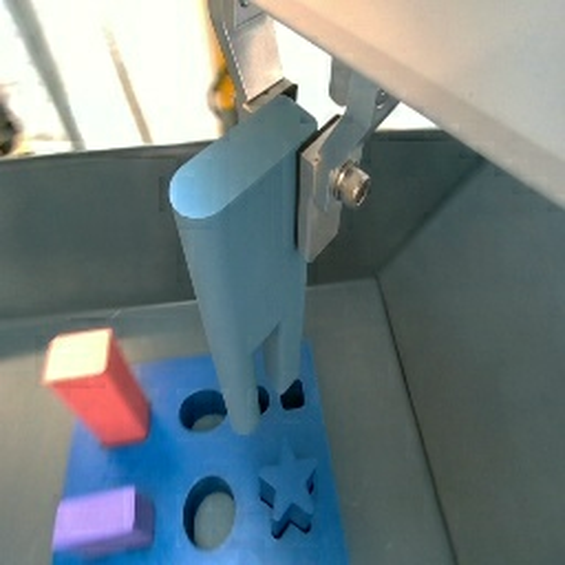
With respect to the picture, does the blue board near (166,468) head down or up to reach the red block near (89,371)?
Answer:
up
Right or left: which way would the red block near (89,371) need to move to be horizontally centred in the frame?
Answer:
right
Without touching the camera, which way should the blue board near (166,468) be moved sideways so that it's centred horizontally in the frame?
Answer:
right
